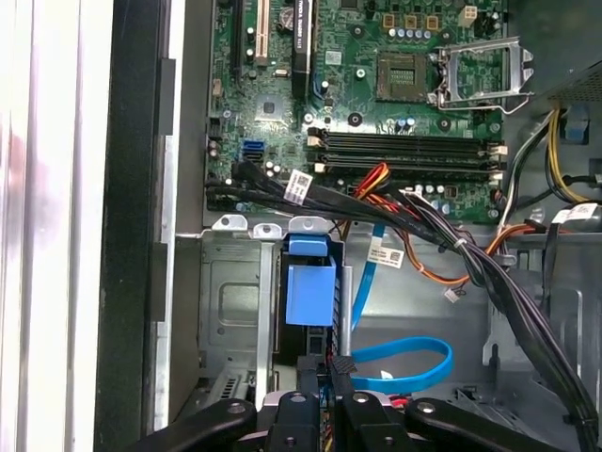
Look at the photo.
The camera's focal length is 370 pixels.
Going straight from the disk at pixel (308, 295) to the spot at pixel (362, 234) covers 16.5 cm.
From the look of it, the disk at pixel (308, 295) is 16.5 cm from the camera.
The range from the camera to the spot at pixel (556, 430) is 24.4 cm.
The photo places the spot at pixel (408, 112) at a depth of 31.2 cm.
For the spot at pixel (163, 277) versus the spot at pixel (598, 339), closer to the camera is the spot at pixel (163, 277).
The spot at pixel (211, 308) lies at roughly 31.5 cm from the camera.
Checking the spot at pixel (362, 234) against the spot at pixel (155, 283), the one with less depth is the spot at pixel (155, 283).
